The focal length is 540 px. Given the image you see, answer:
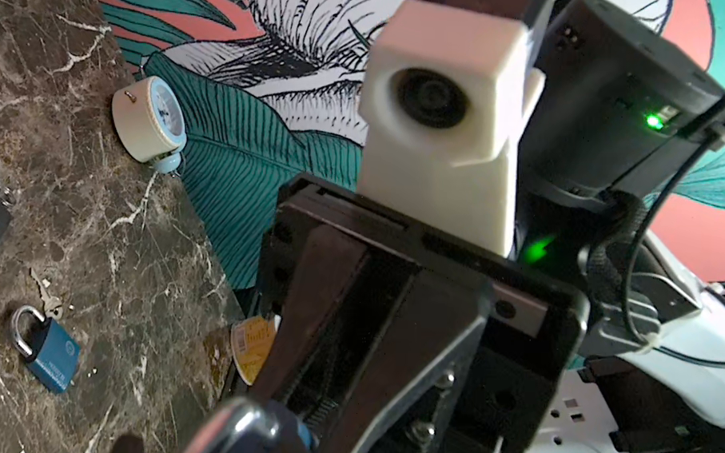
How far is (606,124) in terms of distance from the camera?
0.228 metres

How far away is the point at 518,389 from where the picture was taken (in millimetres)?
194

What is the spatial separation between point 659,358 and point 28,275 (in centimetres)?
40.9

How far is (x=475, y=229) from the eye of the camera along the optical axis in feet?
0.628

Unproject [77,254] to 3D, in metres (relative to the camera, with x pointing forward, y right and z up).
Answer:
(0.425, -0.244, -0.025)

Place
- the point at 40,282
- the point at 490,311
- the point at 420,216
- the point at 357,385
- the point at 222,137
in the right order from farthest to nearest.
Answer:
the point at 222,137, the point at 40,282, the point at 420,216, the point at 490,311, the point at 357,385

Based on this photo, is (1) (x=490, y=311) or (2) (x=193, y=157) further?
(2) (x=193, y=157)

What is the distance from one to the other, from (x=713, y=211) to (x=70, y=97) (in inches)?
29.46

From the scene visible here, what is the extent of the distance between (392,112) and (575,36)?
0.113 meters

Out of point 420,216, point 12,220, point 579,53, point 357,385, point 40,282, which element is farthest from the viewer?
point 40,282

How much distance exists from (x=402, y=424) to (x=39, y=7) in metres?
0.502

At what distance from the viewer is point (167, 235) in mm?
597

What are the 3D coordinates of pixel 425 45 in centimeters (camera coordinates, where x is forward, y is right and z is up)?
(13.3, 1.4, 4.0)

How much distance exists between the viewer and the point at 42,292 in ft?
1.219

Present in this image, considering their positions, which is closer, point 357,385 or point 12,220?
point 357,385

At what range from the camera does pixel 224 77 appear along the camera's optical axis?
70.6cm

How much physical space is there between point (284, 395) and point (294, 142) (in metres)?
0.613

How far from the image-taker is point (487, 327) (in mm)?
195

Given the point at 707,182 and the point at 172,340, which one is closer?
the point at 172,340

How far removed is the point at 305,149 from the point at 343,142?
5.1 centimetres

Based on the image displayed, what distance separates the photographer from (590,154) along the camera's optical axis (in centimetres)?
23.4

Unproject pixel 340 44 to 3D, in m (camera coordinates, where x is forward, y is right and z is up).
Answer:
(0.695, -0.031, 0.221)

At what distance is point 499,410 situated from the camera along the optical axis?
0.198 metres
